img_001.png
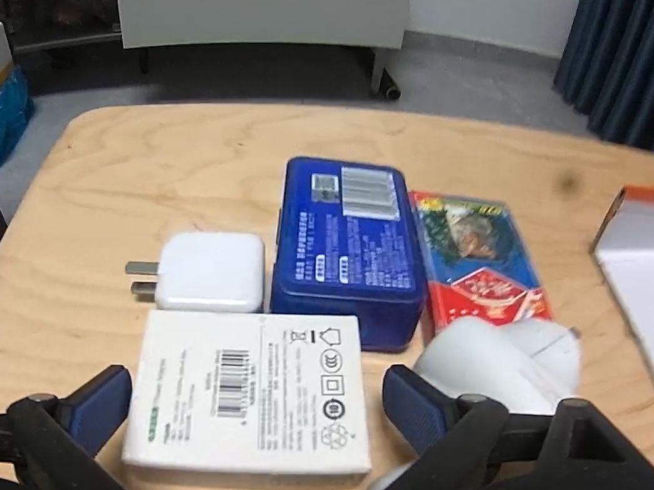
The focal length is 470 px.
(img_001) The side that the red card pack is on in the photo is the right.
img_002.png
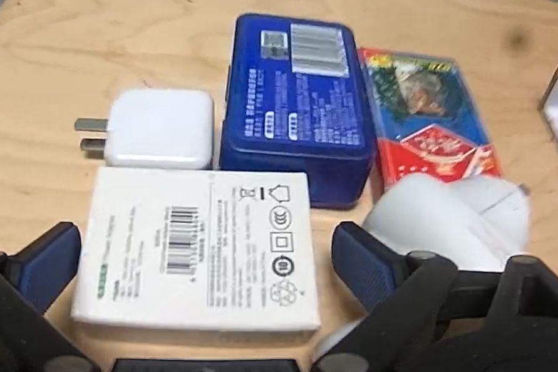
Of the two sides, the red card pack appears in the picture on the right.
